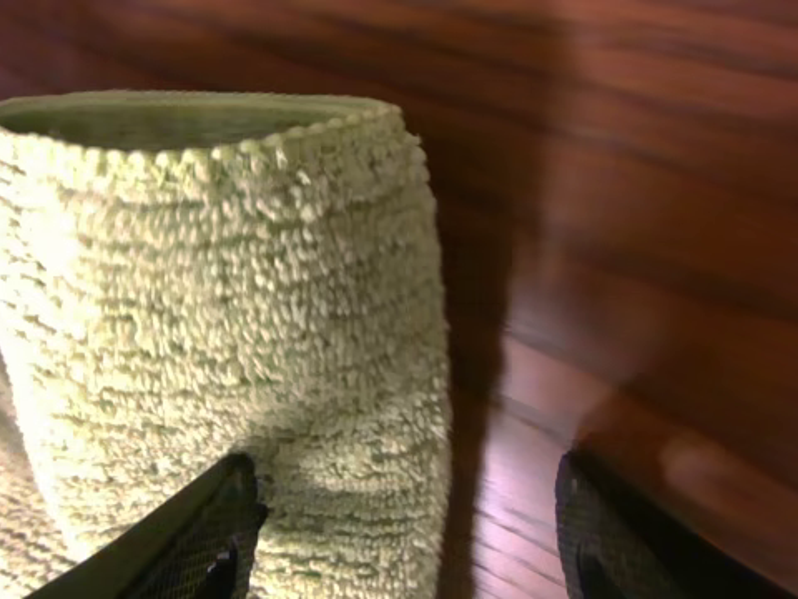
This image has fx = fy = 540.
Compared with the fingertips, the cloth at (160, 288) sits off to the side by 4 cm to the left.
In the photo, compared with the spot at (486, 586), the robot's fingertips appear higher.
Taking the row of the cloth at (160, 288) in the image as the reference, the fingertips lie below it.
